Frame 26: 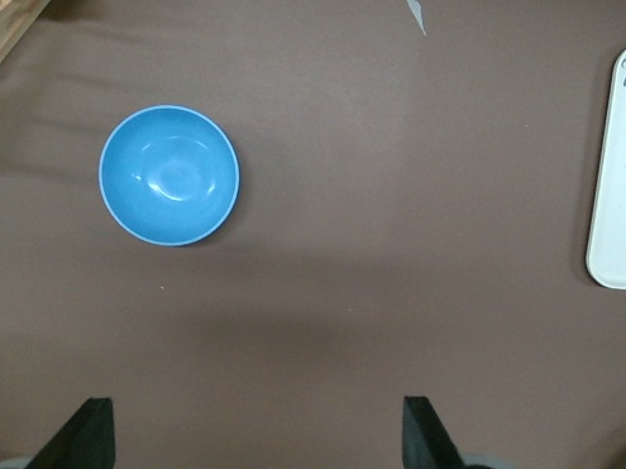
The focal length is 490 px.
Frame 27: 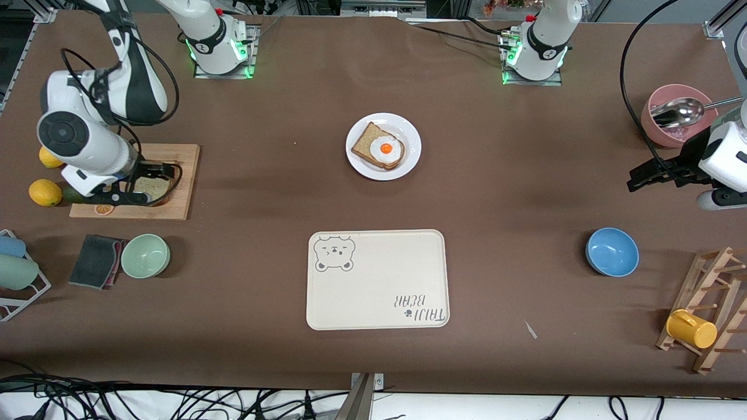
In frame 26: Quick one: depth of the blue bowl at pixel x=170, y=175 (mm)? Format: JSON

{"estimate_mm": 502}

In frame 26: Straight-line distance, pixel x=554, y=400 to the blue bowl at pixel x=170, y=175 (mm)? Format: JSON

{"estimate_mm": 500}

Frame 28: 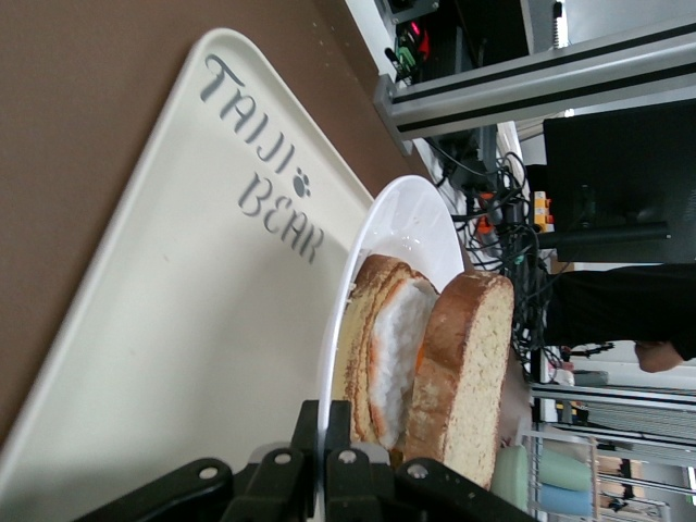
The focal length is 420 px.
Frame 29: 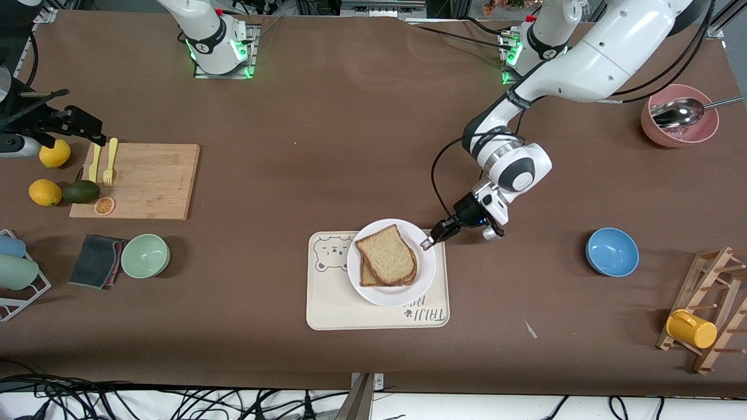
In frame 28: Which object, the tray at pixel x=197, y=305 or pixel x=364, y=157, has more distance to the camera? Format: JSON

{"estimate": "pixel x=364, y=157"}

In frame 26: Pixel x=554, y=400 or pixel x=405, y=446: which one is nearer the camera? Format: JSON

{"estimate": "pixel x=405, y=446"}

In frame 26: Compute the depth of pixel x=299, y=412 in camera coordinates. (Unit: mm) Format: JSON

{"estimate_mm": 560}

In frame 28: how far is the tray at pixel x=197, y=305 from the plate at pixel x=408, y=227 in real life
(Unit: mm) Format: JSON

{"estimate_mm": 118}

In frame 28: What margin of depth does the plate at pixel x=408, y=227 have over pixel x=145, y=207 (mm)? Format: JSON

{"estimate_mm": 52}

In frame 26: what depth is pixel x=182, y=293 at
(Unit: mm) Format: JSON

{"estimate_mm": 535}

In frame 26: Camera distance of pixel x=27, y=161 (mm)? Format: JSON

{"estimate_mm": 506}

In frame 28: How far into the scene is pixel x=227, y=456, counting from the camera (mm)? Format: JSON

{"estimate_mm": 215}

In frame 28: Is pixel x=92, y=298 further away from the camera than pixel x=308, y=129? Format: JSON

{"estimate": false}

